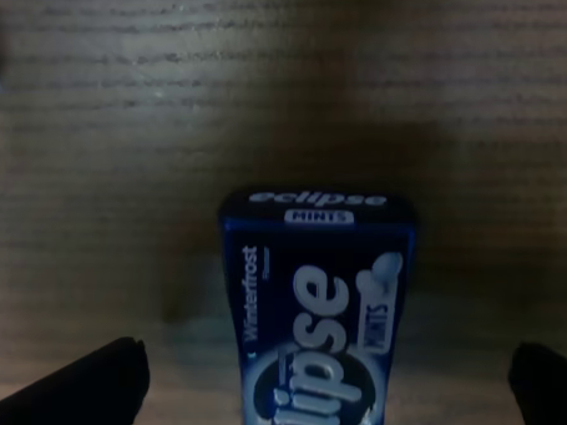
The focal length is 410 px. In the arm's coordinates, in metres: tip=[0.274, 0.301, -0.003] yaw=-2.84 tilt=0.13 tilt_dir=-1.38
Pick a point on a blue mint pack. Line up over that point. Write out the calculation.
Blue mint pack: at (315, 319)
Where the gripper would land: (334, 342)
Gap right in the image ~ -0.003 m
Gap up in the image ~ 0.017 m
Image right, in the arm's axes = (cos(yaw), sin(yaw)) = (cos(-2.84), sin(-2.84)) = (-0.955, -0.297)
Image up, in the arm's axes = (-sin(yaw), cos(yaw)) = (0.297, -0.955)
Move = gap right * image right + gap up * image up = -0.003 * (-0.955, -0.297) + 0.017 * (0.297, -0.955) = (0.008, -0.015) m
New position = tip + move = (0.274, 0.301) + (0.008, -0.015) = (0.282, 0.286) m
Distance to move = sqrt(0.008**2 + (-0.015)**2) = 0.017 m
Lined up already (within 0.02 m)? 0.017 < 0.02, so yes
